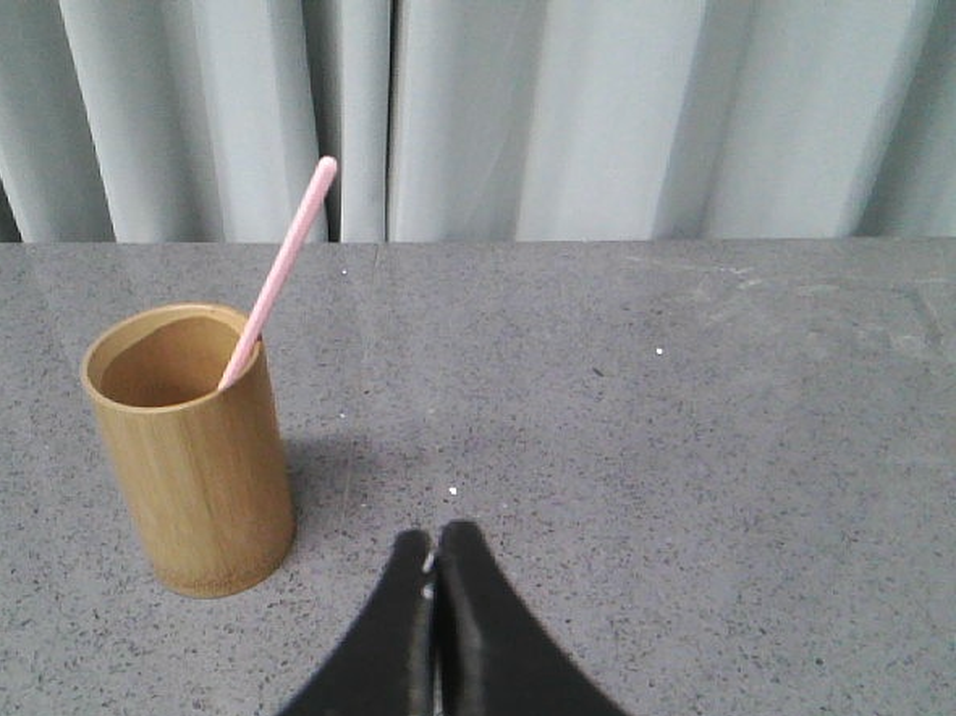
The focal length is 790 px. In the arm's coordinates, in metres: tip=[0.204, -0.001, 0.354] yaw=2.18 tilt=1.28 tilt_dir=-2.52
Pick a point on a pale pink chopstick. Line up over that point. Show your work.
Pale pink chopstick: pixel (325, 173)
Spot straight below the gripper: below the picture
Gap right in the picture ≈ -0.050 m
Gap up in the picture ≈ 0.241 m
Picture right, in the arm's axes = (cos(yaw), sin(yaw)) = (cos(2.18), sin(2.18)) = (-0.572, 0.820)
Picture up, in the arm's axes = (-sin(yaw), cos(yaw)) = (-0.820, -0.572)
Move = gap right × picture right + gap up × picture up = -0.050 × (-0.572, 0.820) + 0.241 × (-0.820, -0.572) = (-0.169, -0.179) m
Goal = tip + move = (0.204, -0.001) + (-0.169, -0.179) = (0.035, -0.180) m
Length of the move = √((-0.169)² + (-0.179)²) = 0.246 m
Lined up before moving (within 0.02 m)? 0.246 ≥ 0.02, so no
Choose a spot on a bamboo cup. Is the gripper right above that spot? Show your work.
Bamboo cup: pixel (196, 451)
Spot straight below the gripper: below the picture
Gap right in the picture ≈ -0.116 m
Gap up in the picture ≈ 0.182 m
Picture right, in the arm's axes = (cos(yaw), sin(yaw)) = (cos(2.18), sin(2.18)) = (-0.572, 0.820)
Picture up, in the arm's axes = (-sin(yaw), cos(yaw)) = (-0.820, -0.572)
Move = gap right × picture right + gap up × picture up = -0.116 × (-0.572, 0.820) + 0.182 × (-0.820, -0.572) = (-0.083, -0.199) m
Goal = tip + move = (0.204, -0.001) + (-0.083, -0.199) = (0.121, -0.200) m
Length of the move = √((-0.083)² + (-0.199)²) = 0.216 m
Lined up (within 0.02 m)? 0.216 ≥ 0.02, so no
